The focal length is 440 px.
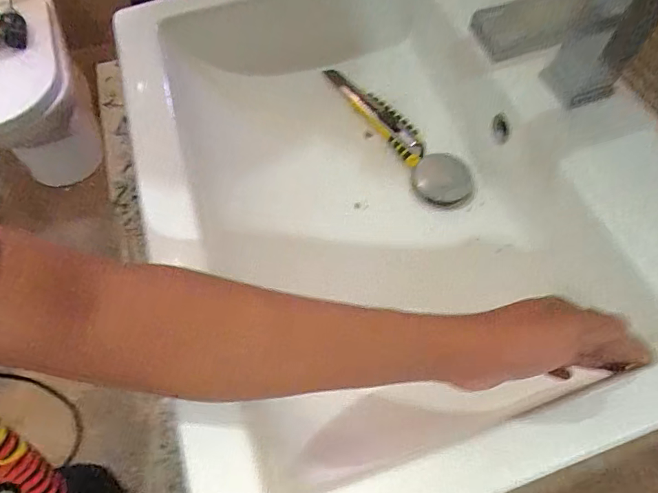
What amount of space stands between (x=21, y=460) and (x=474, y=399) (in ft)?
1.053

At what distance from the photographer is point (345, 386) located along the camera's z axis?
0.913 ft

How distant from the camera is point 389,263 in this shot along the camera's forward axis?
0.478m

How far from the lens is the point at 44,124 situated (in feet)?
4.846

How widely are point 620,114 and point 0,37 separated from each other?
1.716 metres

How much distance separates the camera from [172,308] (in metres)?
0.255

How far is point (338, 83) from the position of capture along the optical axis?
1.843 feet

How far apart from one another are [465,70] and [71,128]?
140.8 centimetres

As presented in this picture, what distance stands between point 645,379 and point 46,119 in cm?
173.4

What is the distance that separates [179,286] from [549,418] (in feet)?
0.824

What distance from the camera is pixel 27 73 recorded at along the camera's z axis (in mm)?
1291

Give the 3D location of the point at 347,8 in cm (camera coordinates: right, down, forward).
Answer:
(2.6, -33.0, 60.0)

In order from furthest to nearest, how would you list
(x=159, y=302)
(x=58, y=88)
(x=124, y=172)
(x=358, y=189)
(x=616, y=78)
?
1. (x=58, y=88)
2. (x=124, y=172)
3. (x=358, y=189)
4. (x=616, y=78)
5. (x=159, y=302)

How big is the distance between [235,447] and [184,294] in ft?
0.334

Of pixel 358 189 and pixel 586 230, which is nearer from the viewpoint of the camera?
pixel 586 230

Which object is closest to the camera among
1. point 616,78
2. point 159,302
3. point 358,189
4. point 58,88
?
point 159,302

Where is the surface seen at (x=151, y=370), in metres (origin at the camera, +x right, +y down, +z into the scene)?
(-0.104, 0.073, 0.256)

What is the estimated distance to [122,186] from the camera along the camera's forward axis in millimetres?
579

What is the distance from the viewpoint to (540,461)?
10.70 inches

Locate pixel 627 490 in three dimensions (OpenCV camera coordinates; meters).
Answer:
(0.273, 0.224, 0.399)

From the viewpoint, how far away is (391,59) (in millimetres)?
608

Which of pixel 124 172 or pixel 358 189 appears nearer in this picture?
pixel 358 189

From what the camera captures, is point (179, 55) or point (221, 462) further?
point (179, 55)
